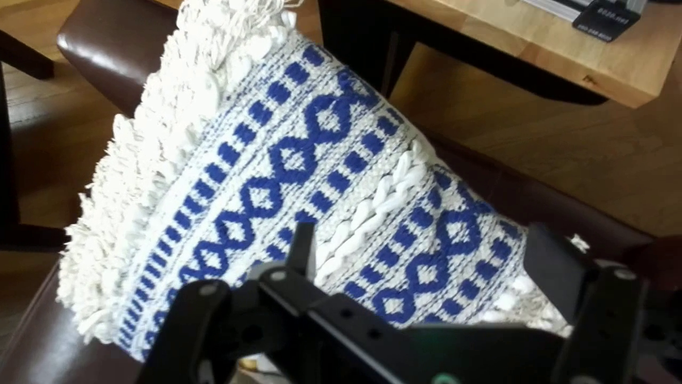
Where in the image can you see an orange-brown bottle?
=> I can't spot any orange-brown bottle.
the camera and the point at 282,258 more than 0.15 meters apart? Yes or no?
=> Yes.
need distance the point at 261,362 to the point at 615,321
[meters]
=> 0.369 meters.
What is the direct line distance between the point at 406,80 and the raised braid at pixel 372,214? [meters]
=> 0.874 meters.
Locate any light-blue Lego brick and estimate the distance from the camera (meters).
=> No light-blue Lego brick in view, so I can't say.
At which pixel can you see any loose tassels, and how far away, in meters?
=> 122,197, 0.376 meters
